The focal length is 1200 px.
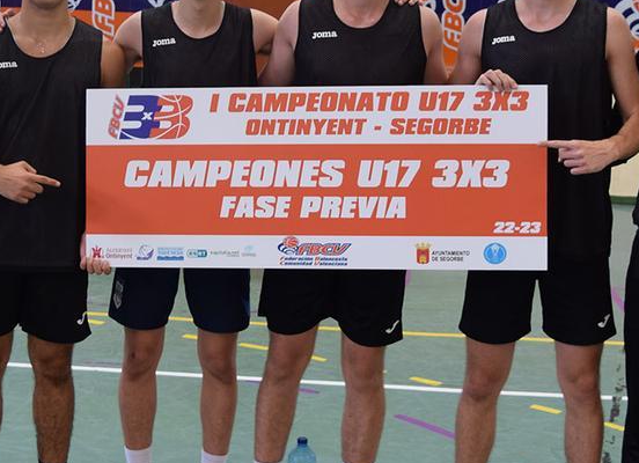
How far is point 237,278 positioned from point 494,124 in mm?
1134

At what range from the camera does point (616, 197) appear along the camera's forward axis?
14.1 meters

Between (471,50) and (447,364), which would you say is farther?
(447,364)

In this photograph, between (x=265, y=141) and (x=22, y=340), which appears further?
(x=22, y=340)

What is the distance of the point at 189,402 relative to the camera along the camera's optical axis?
6223 mm

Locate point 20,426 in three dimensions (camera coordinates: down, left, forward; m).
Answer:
(0.94, 1.44, 5.76)

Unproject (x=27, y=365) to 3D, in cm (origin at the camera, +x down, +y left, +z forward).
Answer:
(75, 164, 672)

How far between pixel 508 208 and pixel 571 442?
903 millimetres

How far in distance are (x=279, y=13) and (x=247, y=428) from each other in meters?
3.71

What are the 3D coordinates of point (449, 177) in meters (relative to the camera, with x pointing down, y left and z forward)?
(-0.20, -0.48, 4.37)

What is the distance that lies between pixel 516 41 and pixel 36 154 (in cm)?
178

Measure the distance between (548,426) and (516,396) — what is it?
504mm

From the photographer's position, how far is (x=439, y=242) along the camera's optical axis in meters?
4.37

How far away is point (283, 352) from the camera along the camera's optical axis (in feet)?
14.7

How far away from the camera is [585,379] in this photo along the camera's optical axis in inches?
170

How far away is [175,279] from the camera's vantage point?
4.54 metres

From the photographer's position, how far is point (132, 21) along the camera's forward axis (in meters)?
4.53

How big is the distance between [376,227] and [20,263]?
4.27 ft

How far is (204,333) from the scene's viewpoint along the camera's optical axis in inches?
180

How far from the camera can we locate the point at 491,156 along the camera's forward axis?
4.30 m

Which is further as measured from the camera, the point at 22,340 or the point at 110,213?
the point at 22,340
